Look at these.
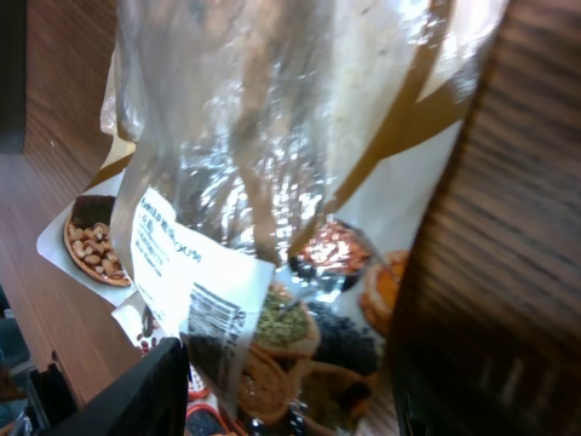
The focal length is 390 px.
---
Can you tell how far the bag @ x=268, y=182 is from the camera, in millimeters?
80 mm

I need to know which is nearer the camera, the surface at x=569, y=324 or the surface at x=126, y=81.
the surface at x=569, y=324

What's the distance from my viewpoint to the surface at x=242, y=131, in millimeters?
84 mm

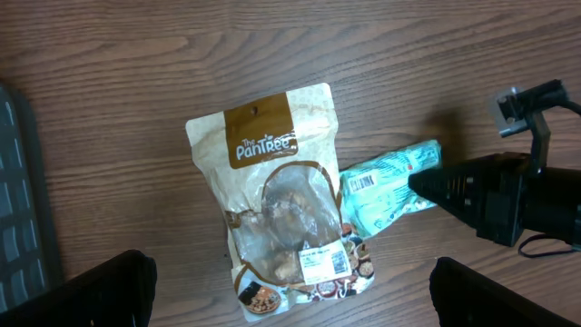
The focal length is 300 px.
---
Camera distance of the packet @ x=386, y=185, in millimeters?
319 mm

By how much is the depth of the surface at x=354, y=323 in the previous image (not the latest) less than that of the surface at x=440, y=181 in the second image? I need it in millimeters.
218 mm

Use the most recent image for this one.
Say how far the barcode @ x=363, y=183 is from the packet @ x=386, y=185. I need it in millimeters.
26 mm

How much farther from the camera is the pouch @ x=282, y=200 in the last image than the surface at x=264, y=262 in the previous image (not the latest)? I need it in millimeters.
220 mm

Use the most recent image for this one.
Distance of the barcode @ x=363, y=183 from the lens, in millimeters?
319 mm

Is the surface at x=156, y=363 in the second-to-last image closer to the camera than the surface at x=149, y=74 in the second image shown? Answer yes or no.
yes

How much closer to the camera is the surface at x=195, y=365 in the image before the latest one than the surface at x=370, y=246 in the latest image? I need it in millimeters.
251 mm

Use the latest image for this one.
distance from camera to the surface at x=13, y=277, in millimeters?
231 mm

